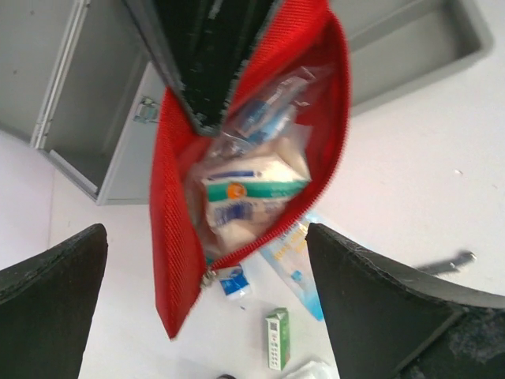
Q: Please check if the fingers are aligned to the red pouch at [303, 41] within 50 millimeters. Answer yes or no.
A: No.
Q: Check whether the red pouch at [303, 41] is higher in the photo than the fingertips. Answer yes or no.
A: Yes.
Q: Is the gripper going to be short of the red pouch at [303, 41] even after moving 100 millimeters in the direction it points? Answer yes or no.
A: No.
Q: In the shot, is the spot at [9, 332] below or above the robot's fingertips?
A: Below.
